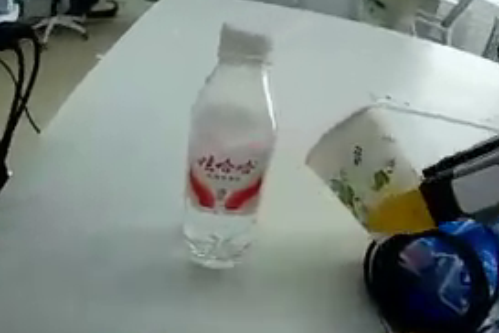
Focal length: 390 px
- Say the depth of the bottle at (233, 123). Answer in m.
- 0.211 m
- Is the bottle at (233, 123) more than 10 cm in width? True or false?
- false
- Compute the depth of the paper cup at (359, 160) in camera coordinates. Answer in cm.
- 25.1 cm
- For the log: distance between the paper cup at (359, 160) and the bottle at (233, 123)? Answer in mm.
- 87 mm
